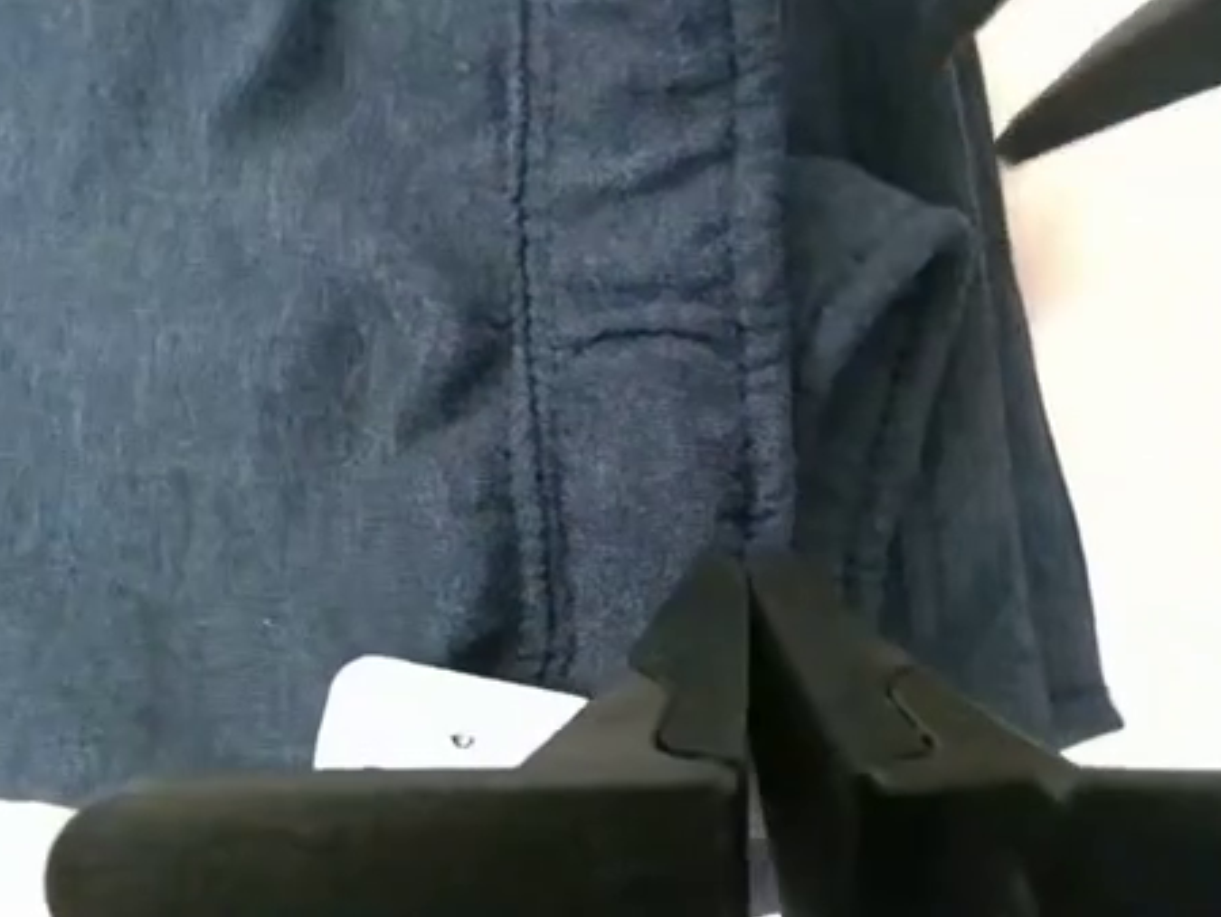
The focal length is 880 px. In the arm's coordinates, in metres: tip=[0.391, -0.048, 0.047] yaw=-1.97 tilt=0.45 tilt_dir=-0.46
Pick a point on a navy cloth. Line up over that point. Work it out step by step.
Navy cloth: pixel (465, 288)
Going straight down, the gripper lands at: (698, 567)
Error right in the image ≈ -0.034 m
Error up in the image ≈ 0.036 m
Image right, in the arm's axes = (cos(yaw), sin(yaw)) = (cos(-1.97), sin(-1.97)) = (-0.389, -0.921)
Image up, in the arm's axes = (-sin(yaw), cos(yaw)) = (0.921, -0.389)
Move = error right * image right + error up * image up = -0.034 * (-0.389, -0.921) + 0.036 * (0.921, -0.389) = (0.046, 0.017) m
New position = tip + move = (0.391, -0.048) + (0.046, 0.017) = (0.437, -0.031) m
Length of the move = sqrt(0.046^2 + 0.017^2) = 0.049 m
Lined up before moving (within 0.02 m)? 0.049 >= 0.02, so no
